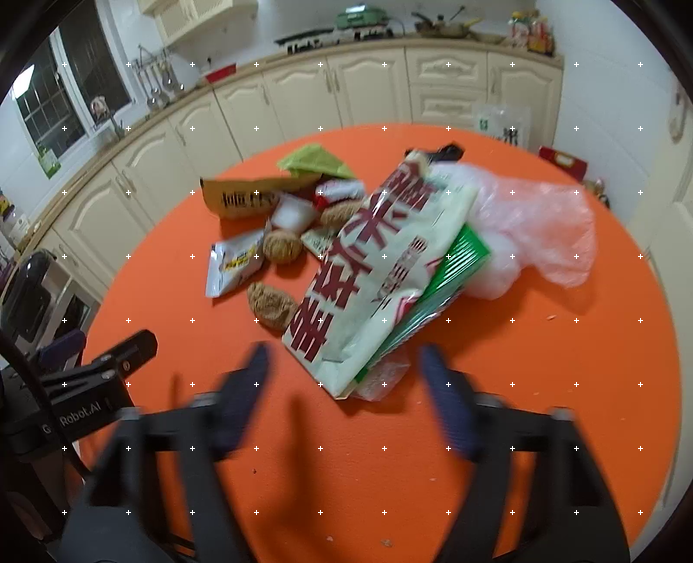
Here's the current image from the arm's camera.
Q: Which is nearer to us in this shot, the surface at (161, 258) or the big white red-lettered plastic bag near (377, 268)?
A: big white red-lettered plastic bag near (377, 268)
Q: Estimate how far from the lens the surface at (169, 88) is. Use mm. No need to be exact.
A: 1260
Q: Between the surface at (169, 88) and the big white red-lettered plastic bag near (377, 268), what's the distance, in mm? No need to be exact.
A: 2216
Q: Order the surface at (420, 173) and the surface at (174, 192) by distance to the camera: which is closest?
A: surface at (420, 173)
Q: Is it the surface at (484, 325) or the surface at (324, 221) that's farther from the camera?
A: surface at (324, 221)
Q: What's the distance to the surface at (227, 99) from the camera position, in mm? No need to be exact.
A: 1290
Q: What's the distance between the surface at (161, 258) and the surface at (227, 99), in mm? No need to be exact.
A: 1615
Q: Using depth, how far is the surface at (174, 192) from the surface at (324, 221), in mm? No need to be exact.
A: 1457
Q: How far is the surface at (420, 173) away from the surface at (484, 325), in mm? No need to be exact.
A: 87
